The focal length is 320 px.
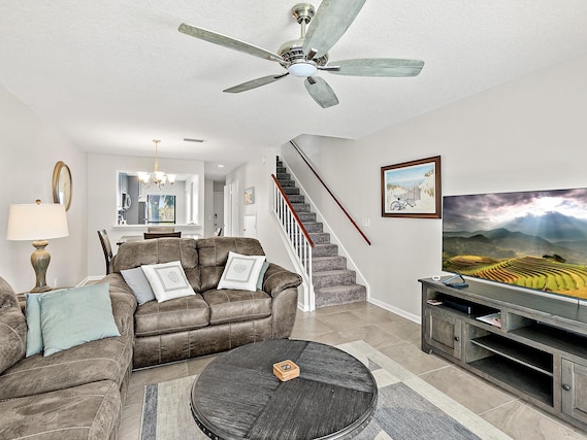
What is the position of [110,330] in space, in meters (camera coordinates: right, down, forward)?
(-1.19, 0.72, 2.10)

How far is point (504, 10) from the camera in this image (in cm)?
178

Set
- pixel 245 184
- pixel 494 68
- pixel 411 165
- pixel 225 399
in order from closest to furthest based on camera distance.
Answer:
pixel 225 399 → pixel 494 68 → pixel 411 165 → pixel 245 184

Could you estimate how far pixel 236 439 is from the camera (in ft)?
4.02

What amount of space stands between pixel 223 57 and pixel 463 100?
237 centimetres

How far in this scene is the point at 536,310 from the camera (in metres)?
2.05

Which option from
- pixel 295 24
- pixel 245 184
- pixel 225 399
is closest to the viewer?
pixel 225 399

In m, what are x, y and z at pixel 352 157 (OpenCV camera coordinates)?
(0.93, -0.99, 4.97)

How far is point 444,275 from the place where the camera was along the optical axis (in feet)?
11.3

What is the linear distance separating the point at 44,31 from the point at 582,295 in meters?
3.82

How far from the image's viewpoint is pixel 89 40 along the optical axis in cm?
214

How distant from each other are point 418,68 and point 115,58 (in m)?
2.15

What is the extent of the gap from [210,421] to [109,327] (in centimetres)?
118

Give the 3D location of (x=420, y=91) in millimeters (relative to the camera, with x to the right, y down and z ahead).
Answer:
(1203, -1221, 2962)

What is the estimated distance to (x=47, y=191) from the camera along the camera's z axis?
402 centimetres

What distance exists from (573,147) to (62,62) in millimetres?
3927

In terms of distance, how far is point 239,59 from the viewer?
2.38 m

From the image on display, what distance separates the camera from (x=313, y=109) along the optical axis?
3552mm

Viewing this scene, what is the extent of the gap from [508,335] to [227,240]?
2.81m

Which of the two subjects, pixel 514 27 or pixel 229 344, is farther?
pixel 229 344

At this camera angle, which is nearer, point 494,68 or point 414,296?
point 494,68

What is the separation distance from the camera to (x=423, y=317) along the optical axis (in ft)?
9.55

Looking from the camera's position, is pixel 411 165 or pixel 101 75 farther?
pixel 411 165
